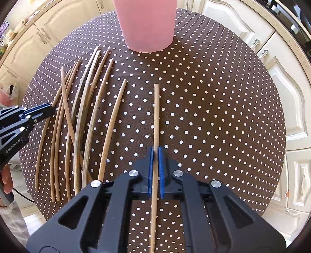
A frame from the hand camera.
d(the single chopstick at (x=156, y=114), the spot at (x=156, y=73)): 2.1 inches
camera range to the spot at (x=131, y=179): 2.8 inches
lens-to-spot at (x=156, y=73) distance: 5.4 inches
